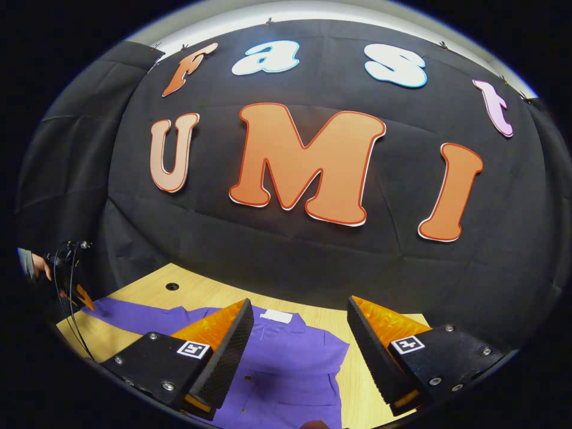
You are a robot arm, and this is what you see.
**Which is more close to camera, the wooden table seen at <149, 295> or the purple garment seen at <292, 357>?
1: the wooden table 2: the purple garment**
2

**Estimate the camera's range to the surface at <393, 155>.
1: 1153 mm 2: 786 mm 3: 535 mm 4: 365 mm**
4

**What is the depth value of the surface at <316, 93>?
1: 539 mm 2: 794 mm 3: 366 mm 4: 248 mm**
3

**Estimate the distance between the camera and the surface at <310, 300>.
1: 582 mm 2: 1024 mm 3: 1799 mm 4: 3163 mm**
1

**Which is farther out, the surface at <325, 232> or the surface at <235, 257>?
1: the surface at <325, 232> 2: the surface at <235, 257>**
2

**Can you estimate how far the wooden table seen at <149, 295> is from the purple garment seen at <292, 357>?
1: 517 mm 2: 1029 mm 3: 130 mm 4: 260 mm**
1

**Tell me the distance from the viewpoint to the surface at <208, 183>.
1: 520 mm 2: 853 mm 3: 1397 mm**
1

